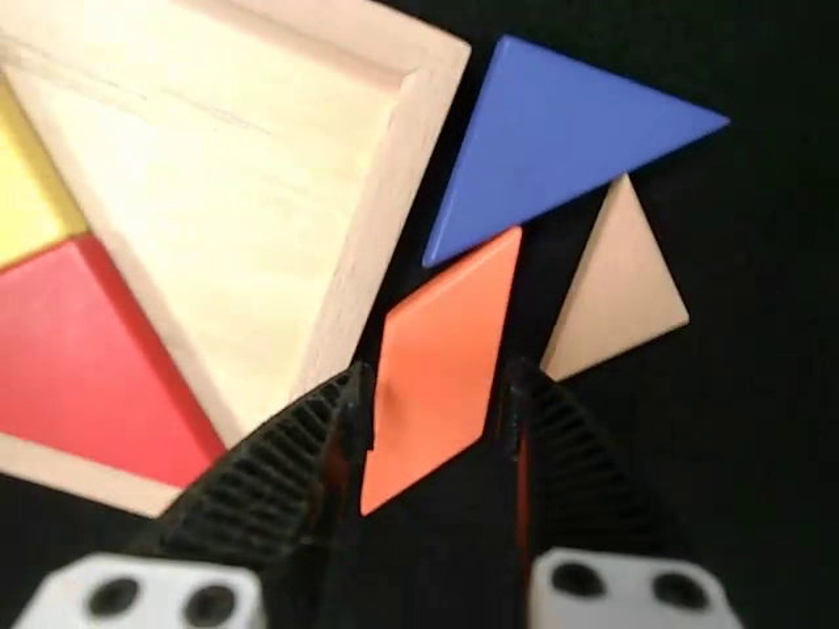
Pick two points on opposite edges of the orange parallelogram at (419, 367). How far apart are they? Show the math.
True span: about 2.6 cm
Endpoints: (378, 359), (492, 381)
Span in the image = sqrt((492 - 378)^2 + (381 - 359)^2) = 116 px
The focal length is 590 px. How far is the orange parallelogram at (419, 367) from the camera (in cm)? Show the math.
Depth = focal length * true span / span in the image = 590 * 2.6 / 116 = 13.2 cm
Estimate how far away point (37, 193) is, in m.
0.121
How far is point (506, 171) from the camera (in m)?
0.121
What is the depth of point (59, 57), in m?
0.118
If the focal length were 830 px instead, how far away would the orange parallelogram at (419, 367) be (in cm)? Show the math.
Depth = focal length * true span / span in the image = 830 * 2.6 / 116 = 18.6 cm
